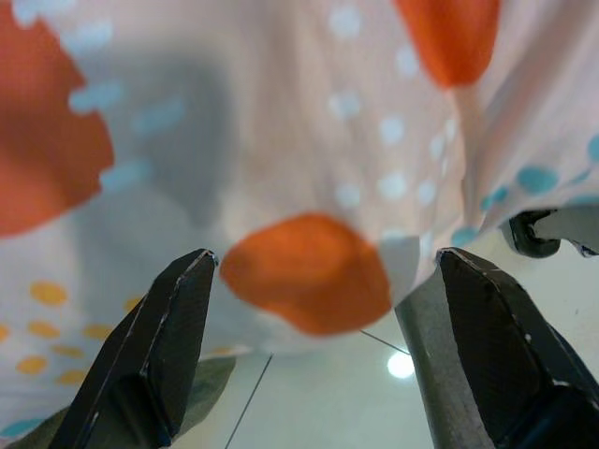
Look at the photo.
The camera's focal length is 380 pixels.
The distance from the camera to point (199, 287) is 4in.
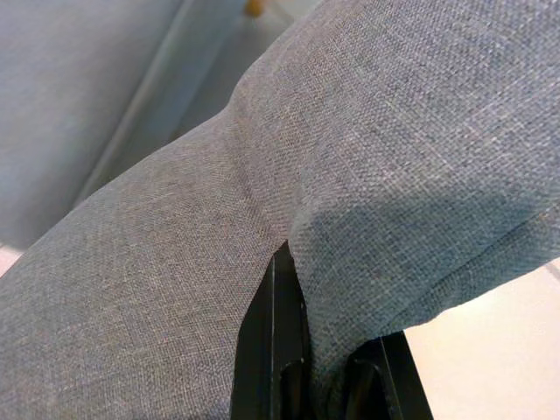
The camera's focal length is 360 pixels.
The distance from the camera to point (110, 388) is 4in.
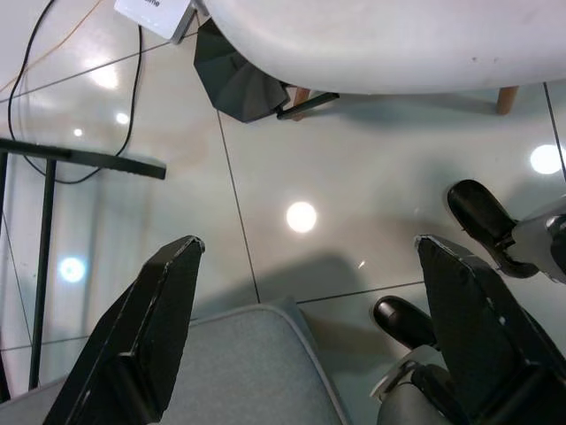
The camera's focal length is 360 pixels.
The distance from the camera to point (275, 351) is 14in.
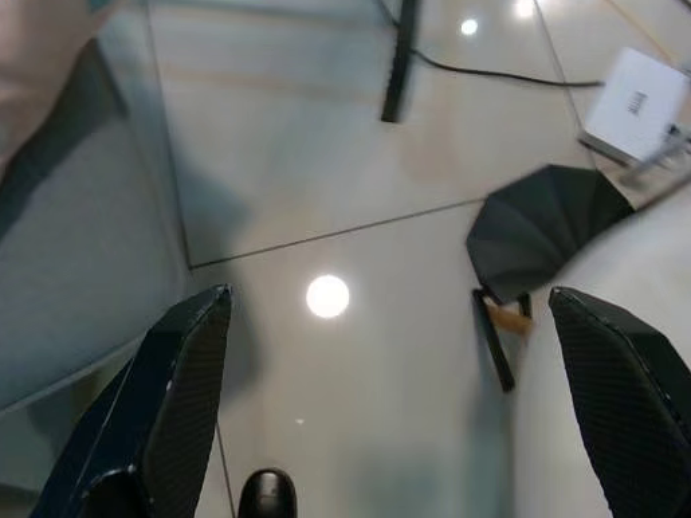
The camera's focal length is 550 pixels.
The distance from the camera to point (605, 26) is 30in.
